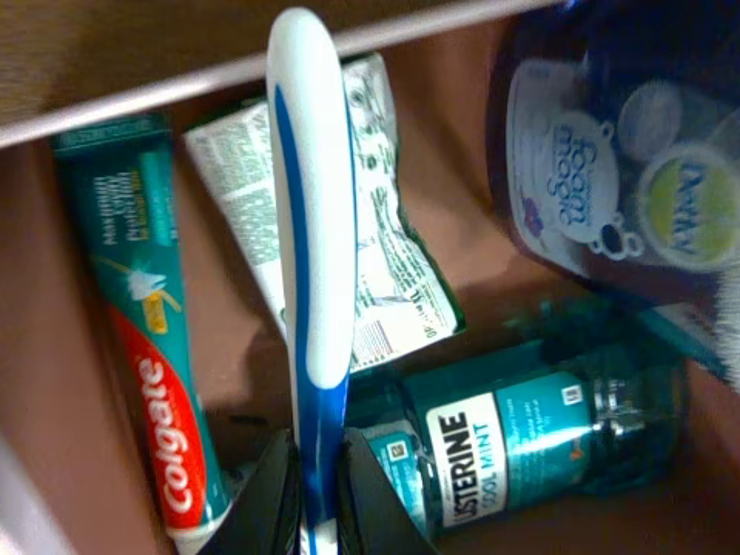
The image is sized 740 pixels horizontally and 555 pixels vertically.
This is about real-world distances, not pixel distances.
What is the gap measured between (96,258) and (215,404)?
0.242ft

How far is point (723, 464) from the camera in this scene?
0.187m

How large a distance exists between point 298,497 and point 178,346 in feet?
0.263

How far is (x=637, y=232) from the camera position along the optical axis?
0.112m

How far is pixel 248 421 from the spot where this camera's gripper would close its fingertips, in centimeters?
10.5

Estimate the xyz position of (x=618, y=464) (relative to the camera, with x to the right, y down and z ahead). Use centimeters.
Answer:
(9.4, 7.1, 19.8)

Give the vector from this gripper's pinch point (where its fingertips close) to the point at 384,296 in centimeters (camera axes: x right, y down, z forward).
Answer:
(1.4, -2.8, 5.1)

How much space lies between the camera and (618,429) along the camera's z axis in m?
0.189

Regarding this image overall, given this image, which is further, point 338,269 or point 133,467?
point 133,467

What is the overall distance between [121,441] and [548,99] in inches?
5.94

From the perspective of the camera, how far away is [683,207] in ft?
0.325

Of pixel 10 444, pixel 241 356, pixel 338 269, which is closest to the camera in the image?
pixel 338 269

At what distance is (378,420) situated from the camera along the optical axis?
0.562 feet

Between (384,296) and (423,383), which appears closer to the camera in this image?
(384,296)

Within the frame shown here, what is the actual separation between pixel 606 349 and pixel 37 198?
19.3 centimetres

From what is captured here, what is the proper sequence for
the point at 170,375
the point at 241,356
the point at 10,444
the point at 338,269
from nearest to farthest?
the point at 338,269 → the point at 10,444 → the point at 170,375 → the point at 241,356

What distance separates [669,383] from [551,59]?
0.126 metres

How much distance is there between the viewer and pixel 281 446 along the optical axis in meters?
0.084

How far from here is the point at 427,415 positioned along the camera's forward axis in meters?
0.174

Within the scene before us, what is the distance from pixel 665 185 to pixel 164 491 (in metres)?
0.150

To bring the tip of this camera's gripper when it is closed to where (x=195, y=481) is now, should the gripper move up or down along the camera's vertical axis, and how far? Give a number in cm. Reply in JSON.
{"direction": "down", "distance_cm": 2.7}

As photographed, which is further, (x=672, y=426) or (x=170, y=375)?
(x=672, y=426)

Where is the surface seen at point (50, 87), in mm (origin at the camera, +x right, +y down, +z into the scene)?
(-91, -54, 134)

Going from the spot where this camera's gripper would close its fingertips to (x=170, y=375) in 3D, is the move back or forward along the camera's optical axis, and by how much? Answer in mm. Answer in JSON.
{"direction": "forward", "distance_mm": 46}

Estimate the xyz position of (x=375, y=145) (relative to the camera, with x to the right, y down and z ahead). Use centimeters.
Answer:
(0.1, -3.5, 13.5)

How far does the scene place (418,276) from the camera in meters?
0.149

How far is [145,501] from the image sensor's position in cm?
14.3
